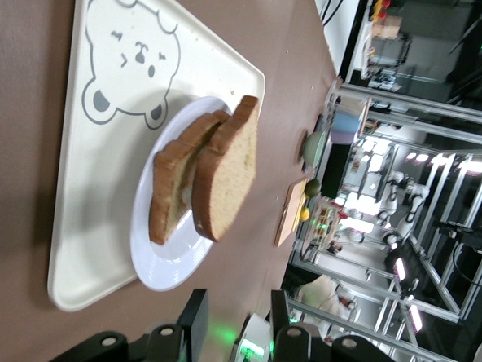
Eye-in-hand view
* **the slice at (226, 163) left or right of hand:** left
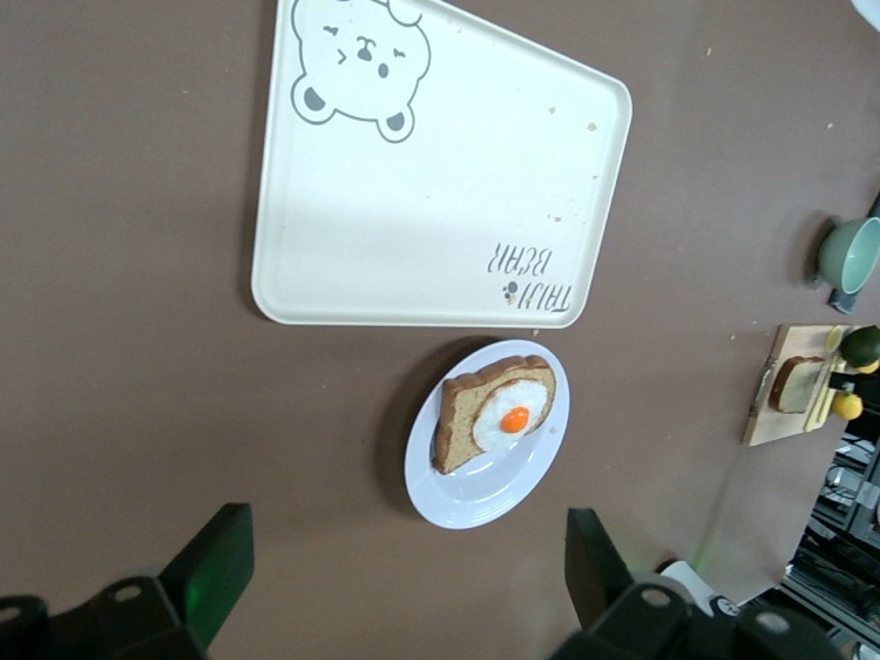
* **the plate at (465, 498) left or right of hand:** right
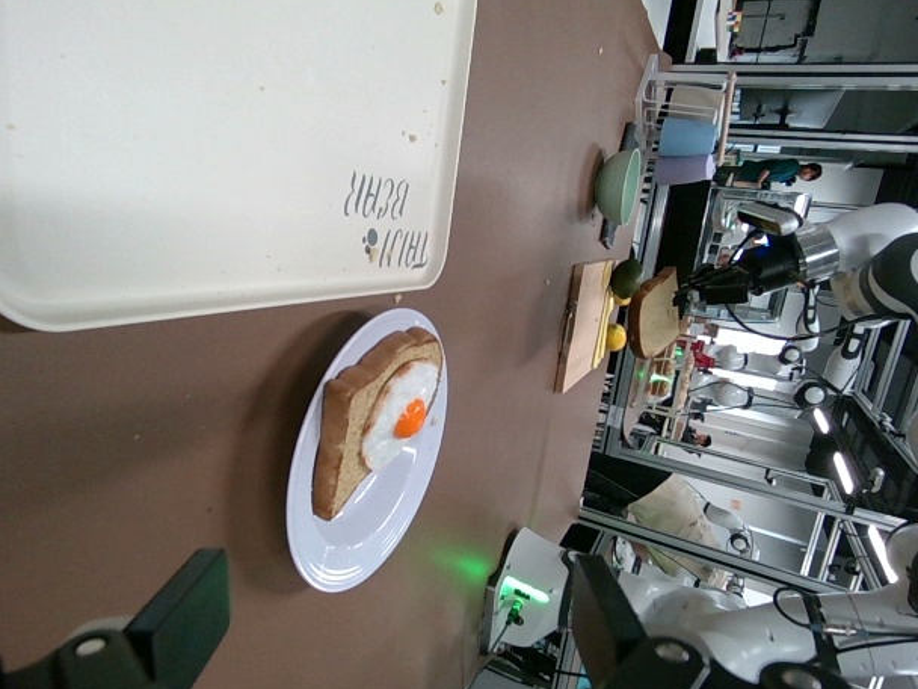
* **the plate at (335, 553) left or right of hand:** left
